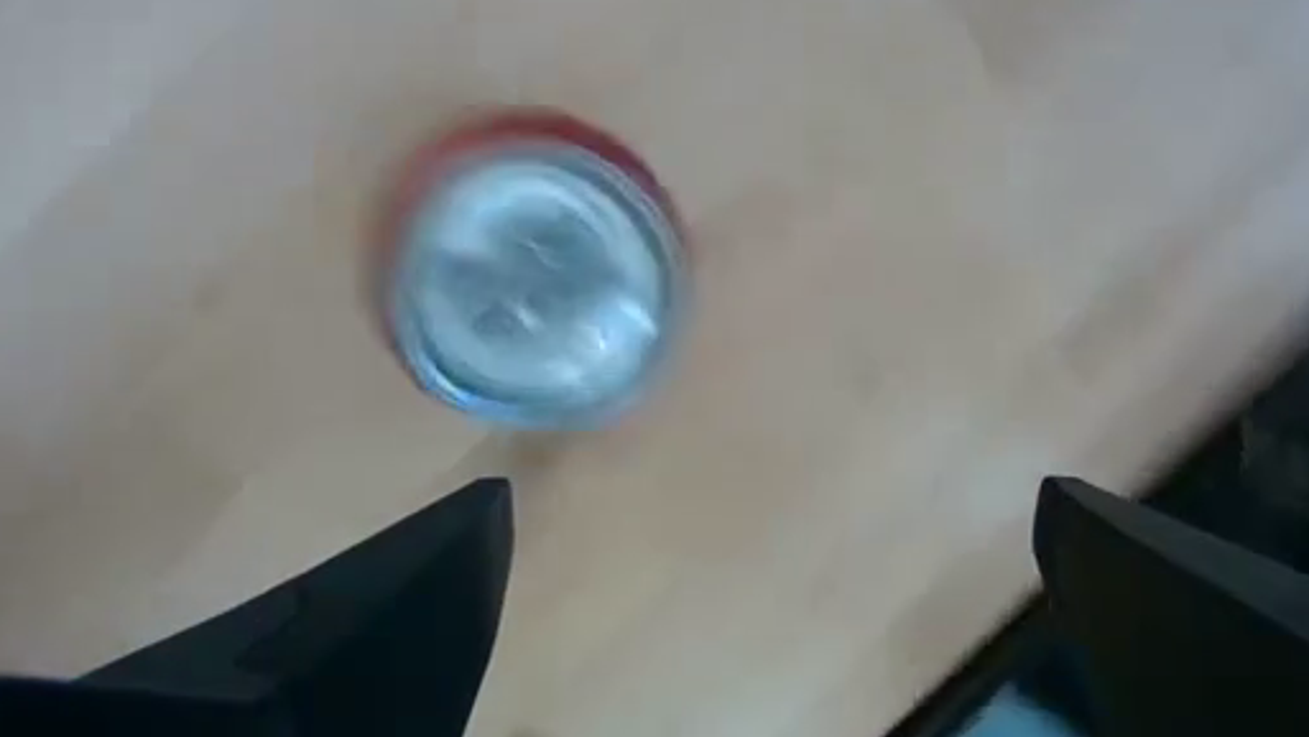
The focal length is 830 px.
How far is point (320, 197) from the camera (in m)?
0.248
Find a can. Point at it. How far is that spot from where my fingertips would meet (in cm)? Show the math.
Where the fingertips would meet: at (765, 512), depth ≈ 11.0 cm
Can: at (537, 253), depth ≈ 27.0 cm
Ahead = object depth - fingertip depth = 27.0 - 11.0 = 16.0 cm
Right of the fingertips ≈ -6.0 cm
Down from the fingertips ≈ -5.6 cm
Straight-line distance = sqrt(ahead^2 + right^2 + down^2) = sqrt(16.0^2 + (-6.0)^2 + (-5.6)^2) = 18.0 cm
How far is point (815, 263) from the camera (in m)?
0.296
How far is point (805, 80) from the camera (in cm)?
27.4
